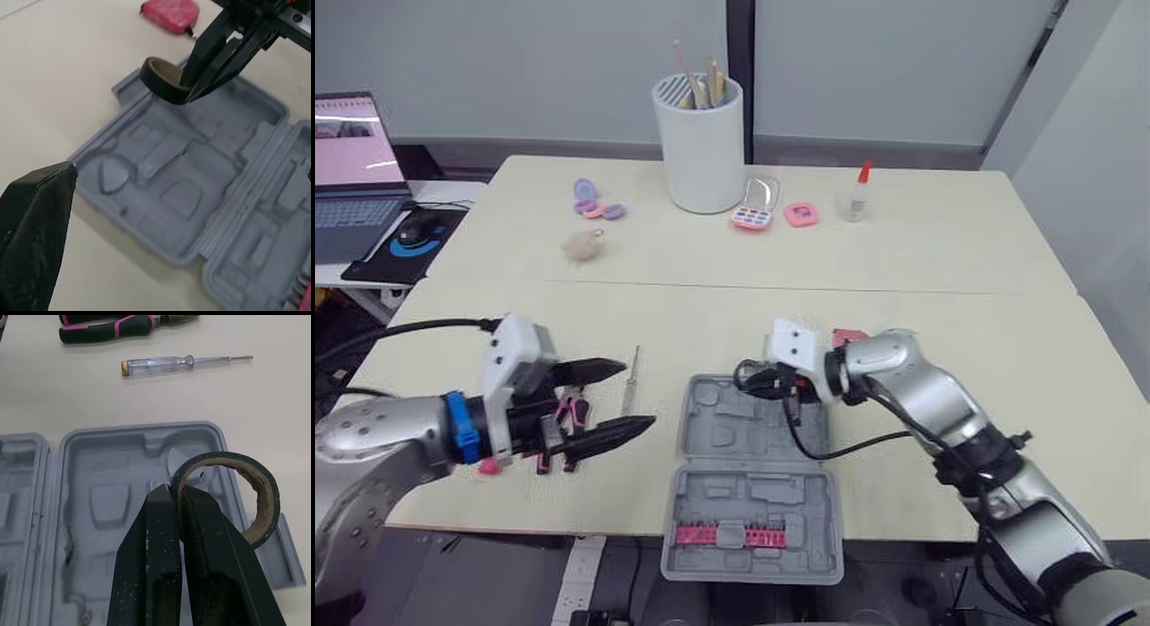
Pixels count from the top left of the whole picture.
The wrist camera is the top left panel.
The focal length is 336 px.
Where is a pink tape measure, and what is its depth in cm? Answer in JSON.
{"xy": [171, 9], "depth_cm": 40.3}
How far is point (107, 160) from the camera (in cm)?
27.0
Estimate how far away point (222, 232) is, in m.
0.245
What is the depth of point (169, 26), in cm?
39.4
